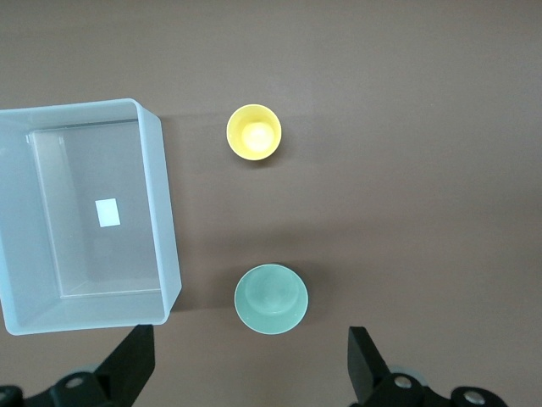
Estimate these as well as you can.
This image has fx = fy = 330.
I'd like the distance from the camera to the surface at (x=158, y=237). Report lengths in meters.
0.470 meters

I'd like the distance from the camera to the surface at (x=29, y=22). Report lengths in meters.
0.518 meters

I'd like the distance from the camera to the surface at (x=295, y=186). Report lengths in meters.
0.550 meters

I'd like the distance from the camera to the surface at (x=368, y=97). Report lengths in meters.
0.527 meters

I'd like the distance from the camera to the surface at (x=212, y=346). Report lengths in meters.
0.594 meters

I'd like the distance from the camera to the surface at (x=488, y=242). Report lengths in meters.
0.558 meters

